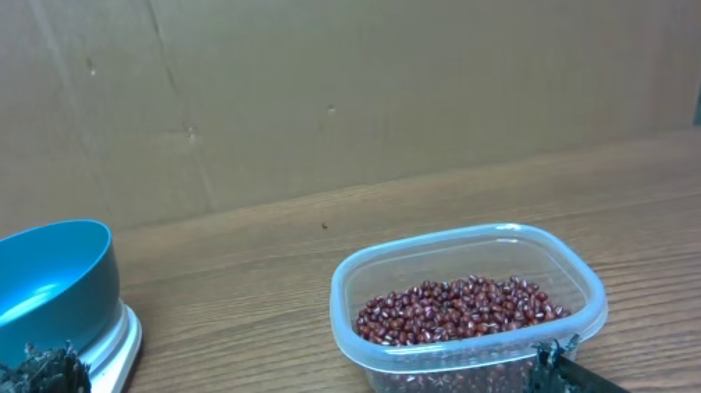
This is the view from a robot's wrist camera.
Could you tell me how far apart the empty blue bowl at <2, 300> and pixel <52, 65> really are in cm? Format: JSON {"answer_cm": 31.2}
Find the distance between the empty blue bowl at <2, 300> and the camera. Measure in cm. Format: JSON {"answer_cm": 38.1}
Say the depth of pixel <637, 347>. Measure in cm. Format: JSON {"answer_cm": 31.4}
